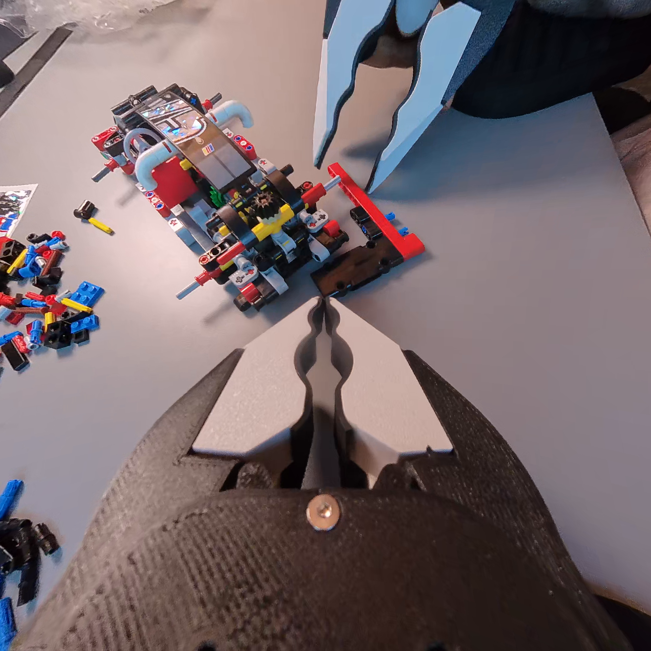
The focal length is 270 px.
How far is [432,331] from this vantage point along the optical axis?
0.161 m

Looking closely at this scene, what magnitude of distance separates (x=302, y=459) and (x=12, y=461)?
167 millimetres

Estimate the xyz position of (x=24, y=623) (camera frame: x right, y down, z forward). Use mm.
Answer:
(-139, 137, 126)

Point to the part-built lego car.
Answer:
(218, 197)

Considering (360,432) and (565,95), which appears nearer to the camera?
(360,432)

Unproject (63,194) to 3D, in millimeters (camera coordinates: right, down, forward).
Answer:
(-231, -115, 241)

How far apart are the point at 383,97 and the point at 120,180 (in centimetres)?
24.6

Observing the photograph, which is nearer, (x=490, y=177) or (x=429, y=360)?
(x=429, y=360)

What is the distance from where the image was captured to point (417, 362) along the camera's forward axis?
0.091 metres

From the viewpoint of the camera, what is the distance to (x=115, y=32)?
1.151ft

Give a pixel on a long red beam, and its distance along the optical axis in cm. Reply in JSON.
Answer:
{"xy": [373, 208], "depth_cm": 19.2}

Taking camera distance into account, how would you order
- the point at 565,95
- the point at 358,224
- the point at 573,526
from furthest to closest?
1. the point at 565,95
2. the point at 358,224
3. the point at 573,526

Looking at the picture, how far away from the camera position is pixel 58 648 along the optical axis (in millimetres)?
37

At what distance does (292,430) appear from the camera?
6.9 centimetres

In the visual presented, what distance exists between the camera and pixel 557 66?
0.681 feet

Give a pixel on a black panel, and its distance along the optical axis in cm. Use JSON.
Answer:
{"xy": [355, 268], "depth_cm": 17.4}

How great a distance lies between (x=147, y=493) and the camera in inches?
2.21

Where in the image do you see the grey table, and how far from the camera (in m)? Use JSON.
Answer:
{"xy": [493, 317], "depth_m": 0.160}

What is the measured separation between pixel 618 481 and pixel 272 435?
0.533ft

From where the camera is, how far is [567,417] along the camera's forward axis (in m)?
0.136
